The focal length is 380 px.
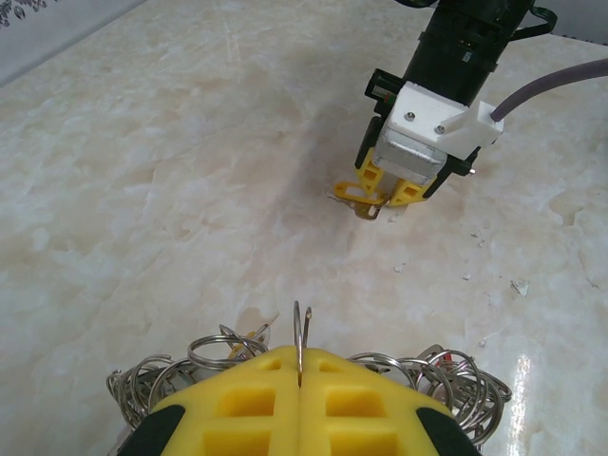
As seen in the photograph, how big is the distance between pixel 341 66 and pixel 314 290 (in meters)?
0.327

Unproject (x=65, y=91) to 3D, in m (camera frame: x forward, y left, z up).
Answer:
(0.445, 0.280, 0.168)

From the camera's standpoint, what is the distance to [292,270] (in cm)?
30.4

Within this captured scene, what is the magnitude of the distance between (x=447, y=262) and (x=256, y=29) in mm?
433

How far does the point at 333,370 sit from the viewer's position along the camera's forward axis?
0.259 feet

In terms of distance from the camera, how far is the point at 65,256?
1.013 ft

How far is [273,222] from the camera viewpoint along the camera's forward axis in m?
0.332

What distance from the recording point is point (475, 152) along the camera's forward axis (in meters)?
0.232

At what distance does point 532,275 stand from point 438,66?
0.183m

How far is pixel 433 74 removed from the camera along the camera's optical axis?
26.3 centimetres

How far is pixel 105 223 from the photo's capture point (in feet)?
1.081

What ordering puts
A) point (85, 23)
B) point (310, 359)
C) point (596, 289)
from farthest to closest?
1. point (85, 23)
2. point (596, 289)
3. point (310, 359)

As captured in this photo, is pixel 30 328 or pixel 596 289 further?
pixel 596 289

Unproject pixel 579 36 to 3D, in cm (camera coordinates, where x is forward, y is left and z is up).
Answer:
(58.4, -44.5, 30.7)

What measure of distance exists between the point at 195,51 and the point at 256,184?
263 mm

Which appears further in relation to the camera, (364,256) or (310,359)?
(364,256)

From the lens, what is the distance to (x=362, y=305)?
0.286m

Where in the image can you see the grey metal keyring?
(297,324)
